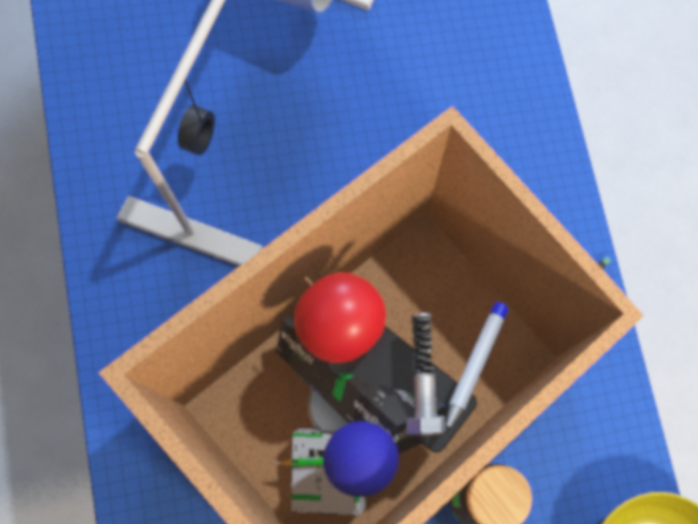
**Question:** Quick one: depth of the jar at <493, 499>? (Unit: mm)
**Answer:** 648 millimetres.

**Question:** Report the depth value at the ball at <360, 459>. (Unit: mm)
**Answer:** 593 millimetres.

**Question:** Tell me the distance from the viewpoint to pixel <345, 274>. (Unit: mm)
**Answer:** 645 millimetres.

**Question:** Are the camera and pixel <279, 217> separated by more than 1700 millimetres? Reply YES or NO.
**Answer:** NO.

**Question:** From this vantage point, how far off is pixel <296, 277>? (Unit: mm)
**Answer:** 708 millimetres.

**Question:** What's the camera's distance to pixel <277, 507>? (Unit: mm)
**Answer:** 763 millimetres.

**Question:** Looking at this photo, would you say pixel <391, 360> is nearer to the camera than pixel <584, 233>? Reply YES or NO.
**Answer:** YES.

